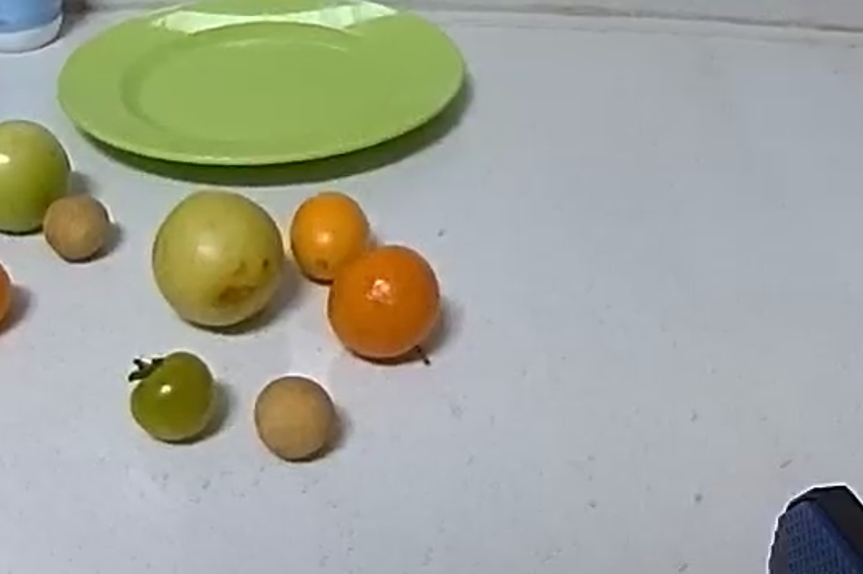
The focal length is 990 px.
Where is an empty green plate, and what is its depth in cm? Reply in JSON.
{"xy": [260, 74], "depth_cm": 56.0}
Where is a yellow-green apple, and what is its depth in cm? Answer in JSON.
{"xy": [217, 258], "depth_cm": 35.0}
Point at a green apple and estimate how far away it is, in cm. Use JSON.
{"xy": [16, 173], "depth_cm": 41.1}
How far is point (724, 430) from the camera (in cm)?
32.3
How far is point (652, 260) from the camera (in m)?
0.413
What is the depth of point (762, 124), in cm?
52.3
